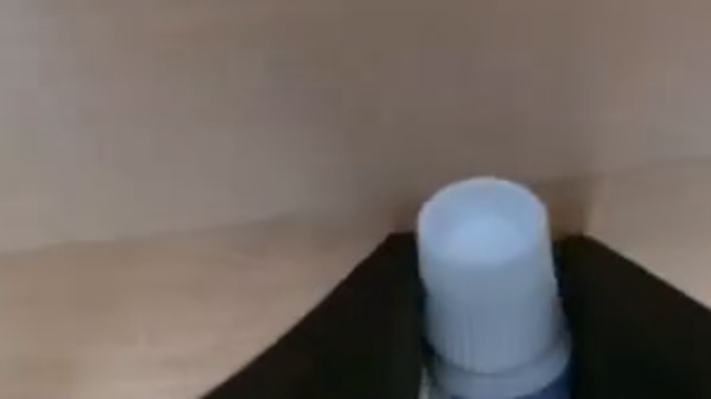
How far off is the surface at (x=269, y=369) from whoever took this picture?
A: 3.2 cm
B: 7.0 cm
B
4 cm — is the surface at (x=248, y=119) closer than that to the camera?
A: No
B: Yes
A
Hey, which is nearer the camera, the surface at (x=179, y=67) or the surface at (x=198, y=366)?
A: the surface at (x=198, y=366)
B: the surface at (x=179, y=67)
B
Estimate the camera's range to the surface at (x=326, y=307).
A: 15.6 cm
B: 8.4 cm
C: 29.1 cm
B
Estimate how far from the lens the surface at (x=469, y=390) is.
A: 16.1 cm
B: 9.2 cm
B
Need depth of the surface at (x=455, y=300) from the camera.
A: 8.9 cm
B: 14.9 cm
A
